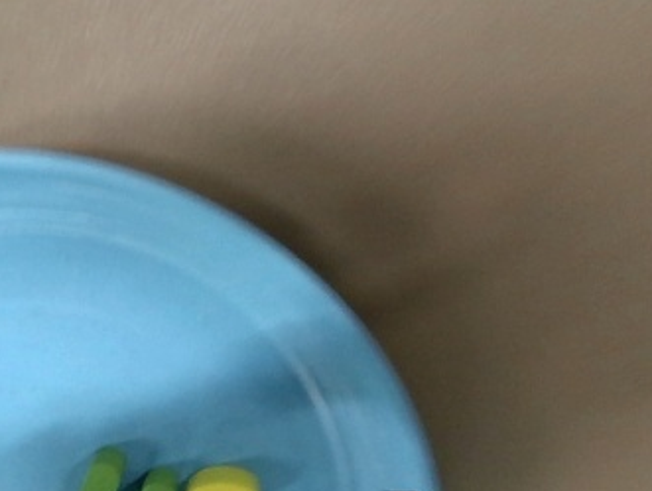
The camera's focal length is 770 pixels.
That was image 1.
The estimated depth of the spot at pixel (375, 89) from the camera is 7.0 inches.
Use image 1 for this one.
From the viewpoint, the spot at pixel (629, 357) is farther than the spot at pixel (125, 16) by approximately 1.1 inches.
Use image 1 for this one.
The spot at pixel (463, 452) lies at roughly 7.9 inches from the camera.
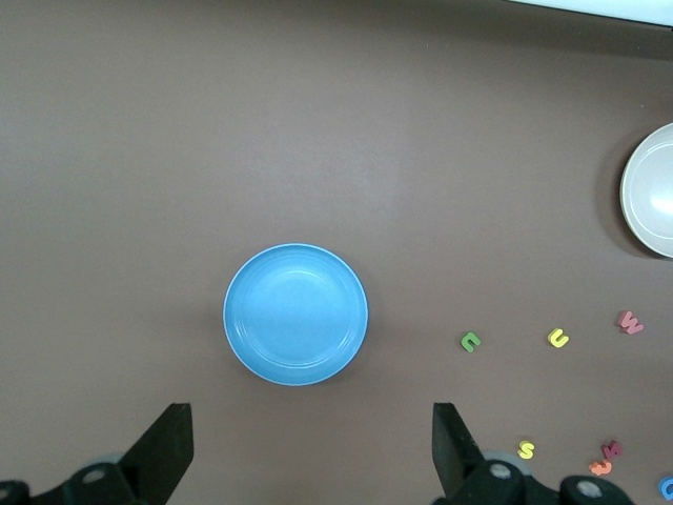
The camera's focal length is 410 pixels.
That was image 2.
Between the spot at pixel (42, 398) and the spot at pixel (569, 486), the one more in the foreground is the spot at pixel (569, 486).
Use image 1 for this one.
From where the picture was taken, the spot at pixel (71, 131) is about 6.9 inches away.
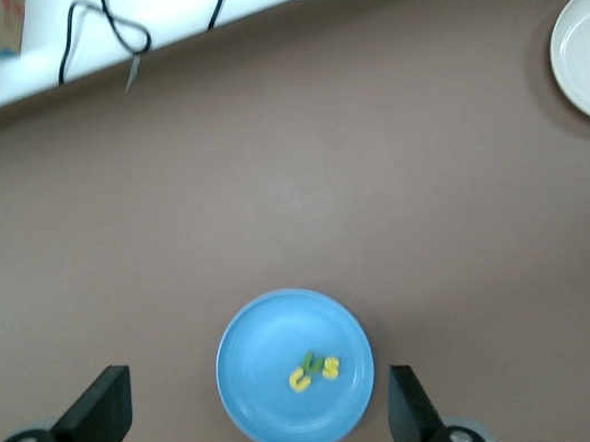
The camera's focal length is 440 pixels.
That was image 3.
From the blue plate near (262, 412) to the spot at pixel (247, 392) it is 1.2 inches.
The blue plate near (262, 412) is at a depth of 22.1 inches.
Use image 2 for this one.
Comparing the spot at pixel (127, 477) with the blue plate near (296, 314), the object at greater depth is the blue plate near (296, 314).
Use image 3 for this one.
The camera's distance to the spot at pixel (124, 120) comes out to 23.9 inches.
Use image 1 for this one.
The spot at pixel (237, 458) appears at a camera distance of 7.5 inches.
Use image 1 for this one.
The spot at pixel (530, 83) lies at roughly 7.2 inches from the camera.
